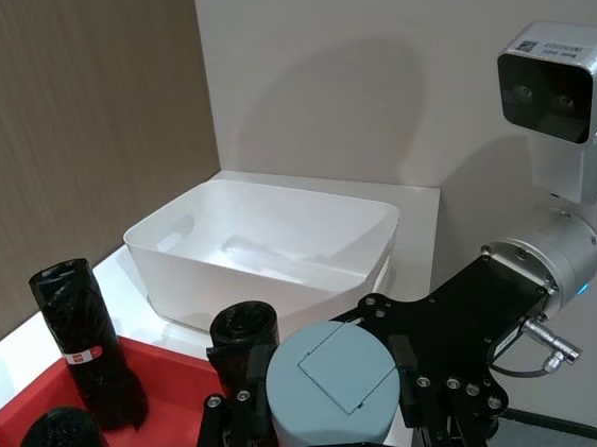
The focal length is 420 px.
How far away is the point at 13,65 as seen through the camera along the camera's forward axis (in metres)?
0.498

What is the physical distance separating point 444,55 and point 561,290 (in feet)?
1.921

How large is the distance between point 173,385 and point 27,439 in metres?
0.189

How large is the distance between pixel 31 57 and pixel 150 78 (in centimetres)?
21.7

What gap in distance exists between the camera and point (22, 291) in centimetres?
54.2

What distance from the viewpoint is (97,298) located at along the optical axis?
1.190 ft

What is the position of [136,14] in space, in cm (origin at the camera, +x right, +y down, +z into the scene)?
(-25.9, -33.4, 67.1)

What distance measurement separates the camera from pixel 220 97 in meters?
0.880

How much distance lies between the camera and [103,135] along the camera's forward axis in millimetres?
638

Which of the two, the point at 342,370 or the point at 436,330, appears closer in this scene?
the point at 342,370

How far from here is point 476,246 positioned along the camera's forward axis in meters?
0.852

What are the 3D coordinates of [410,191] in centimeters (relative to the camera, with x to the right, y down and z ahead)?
(22.0, -6.3, 81.6)

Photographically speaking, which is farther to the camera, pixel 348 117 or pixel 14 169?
pixel 348 117

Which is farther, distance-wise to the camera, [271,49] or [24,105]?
[271,49]

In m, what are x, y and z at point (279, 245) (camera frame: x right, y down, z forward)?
(-0.028, 0.034, 0.637)

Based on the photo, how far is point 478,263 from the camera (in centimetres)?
24.6

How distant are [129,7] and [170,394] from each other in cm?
57.7

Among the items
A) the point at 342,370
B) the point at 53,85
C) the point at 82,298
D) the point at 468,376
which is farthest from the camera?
the point at 53,85

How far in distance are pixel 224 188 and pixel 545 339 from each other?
1.613 feet

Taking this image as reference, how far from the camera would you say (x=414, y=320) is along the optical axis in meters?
0.220

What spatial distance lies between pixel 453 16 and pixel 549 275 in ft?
1.931

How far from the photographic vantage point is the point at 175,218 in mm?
574

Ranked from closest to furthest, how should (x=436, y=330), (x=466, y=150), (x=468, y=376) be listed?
(x=468, y=376), (x=436, y=330), (x=466, y=150)
